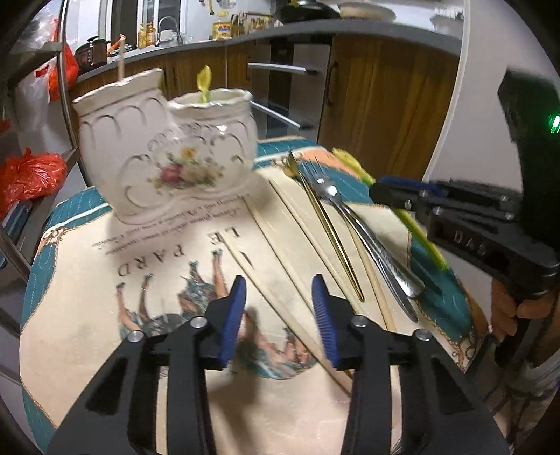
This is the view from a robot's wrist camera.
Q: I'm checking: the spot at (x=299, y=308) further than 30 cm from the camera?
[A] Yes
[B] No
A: [B] No
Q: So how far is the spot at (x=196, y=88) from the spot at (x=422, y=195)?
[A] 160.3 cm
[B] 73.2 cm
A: [A] 160.3 cm
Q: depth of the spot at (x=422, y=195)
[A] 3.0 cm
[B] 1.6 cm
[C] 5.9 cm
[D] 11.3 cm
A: [D] 11.3 cm
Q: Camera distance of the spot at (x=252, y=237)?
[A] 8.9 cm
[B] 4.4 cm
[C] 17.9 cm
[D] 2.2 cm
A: [C] 17.9 cm
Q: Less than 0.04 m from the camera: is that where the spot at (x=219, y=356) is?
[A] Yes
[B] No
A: [B] No
